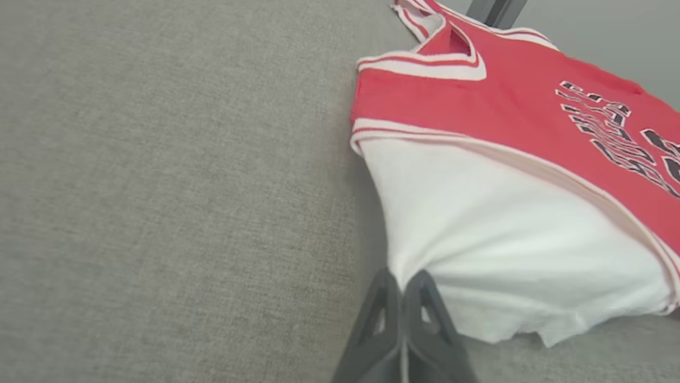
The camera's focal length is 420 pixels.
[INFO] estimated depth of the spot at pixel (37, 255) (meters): 0.141
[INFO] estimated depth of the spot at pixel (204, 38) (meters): 0.234
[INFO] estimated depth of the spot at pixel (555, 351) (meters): 0.155
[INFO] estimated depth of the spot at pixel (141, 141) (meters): 0.179
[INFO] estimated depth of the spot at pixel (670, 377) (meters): 0.159
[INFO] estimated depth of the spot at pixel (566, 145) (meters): 0.218
